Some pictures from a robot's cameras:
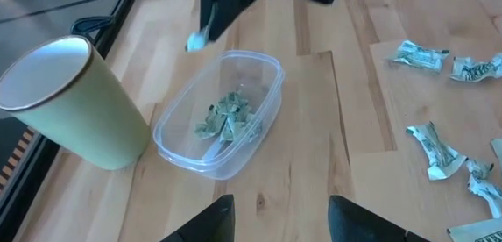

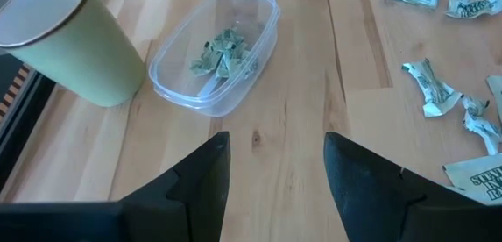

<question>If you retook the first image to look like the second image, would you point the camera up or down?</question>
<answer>down</answer>
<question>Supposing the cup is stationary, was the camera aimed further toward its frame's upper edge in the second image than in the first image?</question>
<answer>no</answer>
